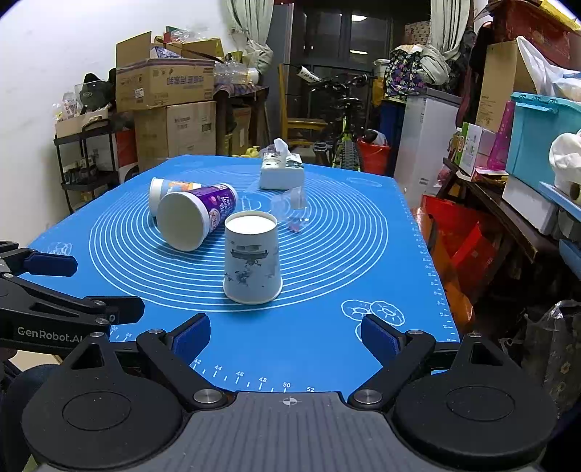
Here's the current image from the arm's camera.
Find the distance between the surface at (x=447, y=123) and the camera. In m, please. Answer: It's 1.166 meters away.
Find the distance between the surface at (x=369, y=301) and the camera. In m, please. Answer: It's 0.281 meters away.
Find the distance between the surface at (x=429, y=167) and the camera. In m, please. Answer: It's 1.345 meters away.
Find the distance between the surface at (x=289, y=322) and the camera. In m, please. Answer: It's 0.250 meters away.
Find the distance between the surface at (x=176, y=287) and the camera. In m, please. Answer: It's 0.278 meters away.
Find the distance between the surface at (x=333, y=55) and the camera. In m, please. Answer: It's 2.473 meters away.
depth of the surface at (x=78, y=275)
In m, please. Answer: Its depth is about 0.273 meters.
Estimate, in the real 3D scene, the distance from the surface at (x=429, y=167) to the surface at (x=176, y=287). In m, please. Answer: Best guess: 1.504 meters.
